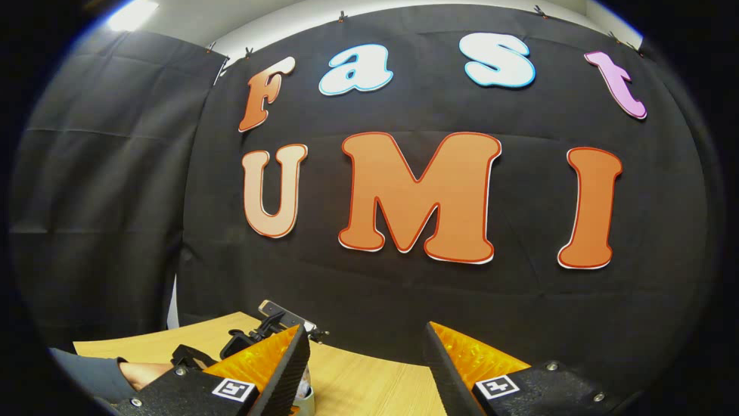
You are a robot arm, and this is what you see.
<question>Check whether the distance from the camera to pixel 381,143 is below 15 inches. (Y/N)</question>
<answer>N.</answer>
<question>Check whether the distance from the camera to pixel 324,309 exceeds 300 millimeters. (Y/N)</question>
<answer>Y.</answer>
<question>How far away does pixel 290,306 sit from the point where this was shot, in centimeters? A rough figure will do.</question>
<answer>65 centimeters or so.</answer>
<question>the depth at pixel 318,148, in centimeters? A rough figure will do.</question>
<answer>Depth: 61 centimeters.</answer>
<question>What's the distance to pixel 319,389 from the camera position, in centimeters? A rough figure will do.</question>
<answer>Around 39 centimeters.</answer>
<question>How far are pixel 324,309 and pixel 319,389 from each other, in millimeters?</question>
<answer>Looks like 256 millimeters.</answer>
